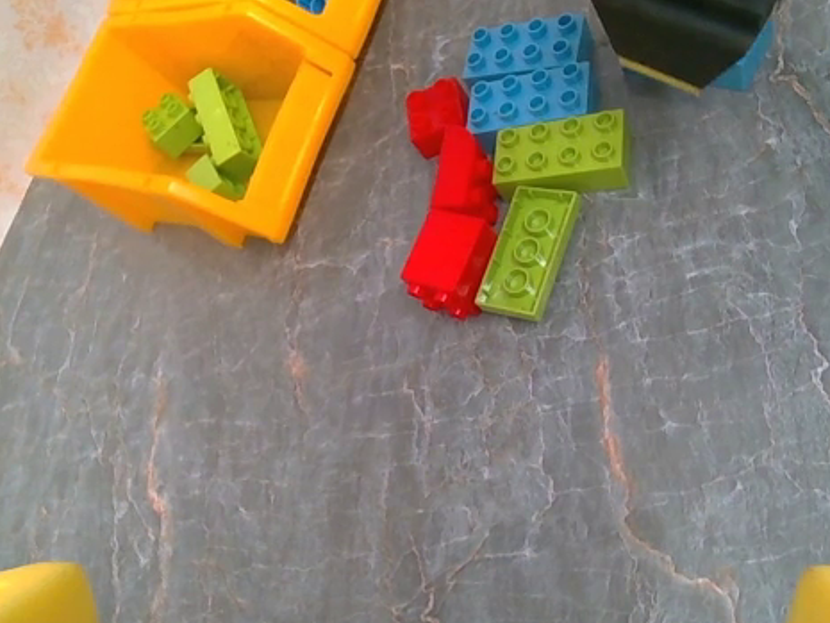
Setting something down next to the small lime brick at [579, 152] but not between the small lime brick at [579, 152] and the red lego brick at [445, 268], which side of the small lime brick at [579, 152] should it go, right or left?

right

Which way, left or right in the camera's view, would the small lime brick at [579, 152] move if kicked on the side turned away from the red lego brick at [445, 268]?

left

